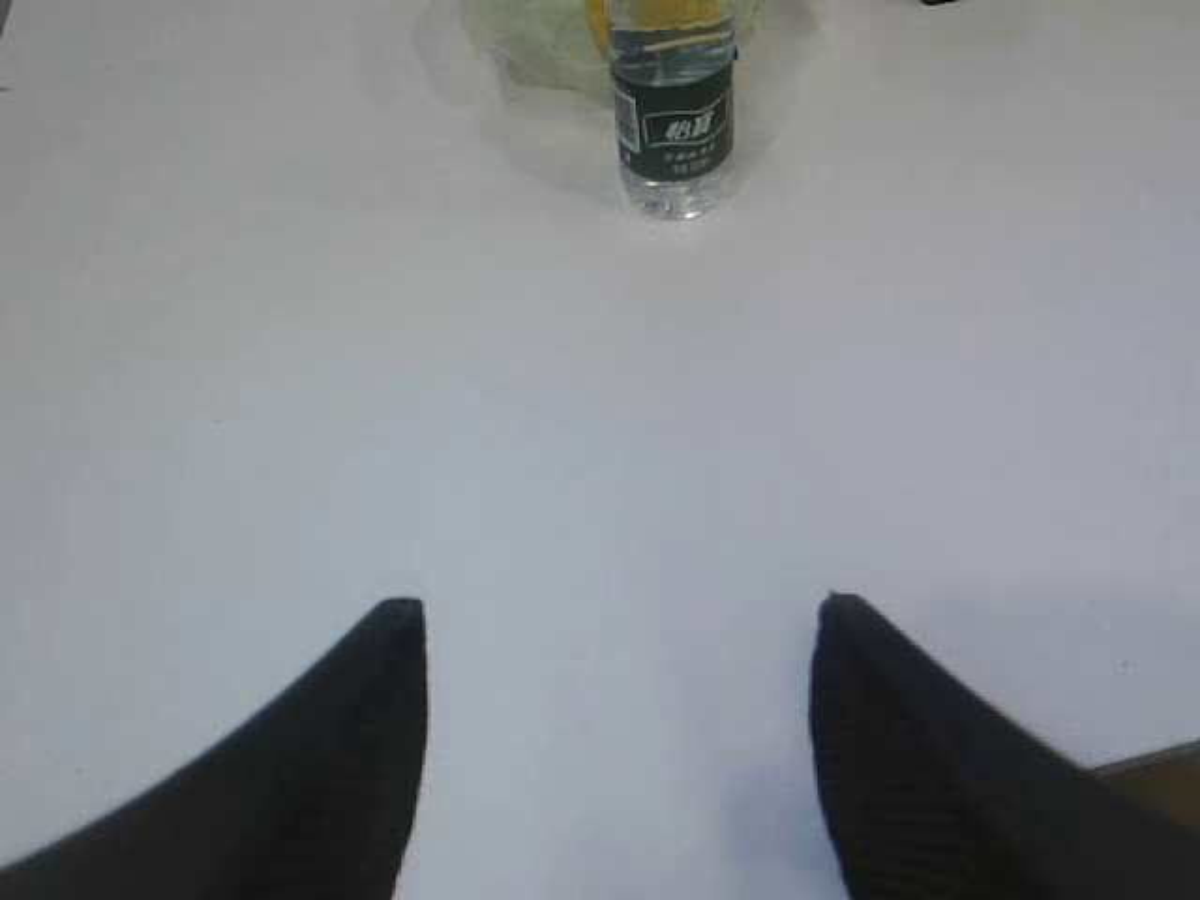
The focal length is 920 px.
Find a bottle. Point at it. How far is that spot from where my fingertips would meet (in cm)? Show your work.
Where the fingertips would meet: at (618, 662), depth: about 12.0 cm
Bottle: at (668, 45), depth: about 40.5 cm
Forward = object depth - fingertip depth = 40.5 - 12.0 = 28.5 cm
Right of the fingertips: about 2.7 cm
Down from the fingertips: about -19.5 cm
Total distance = sqrt(forward^2 + right^2 + down^2) = sqrt(28.5^2 + 2.7^2 + (-19.5)^2) = 34.6 cm
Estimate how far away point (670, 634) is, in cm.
34.7
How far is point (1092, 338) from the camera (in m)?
0.411
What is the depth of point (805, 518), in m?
0.371
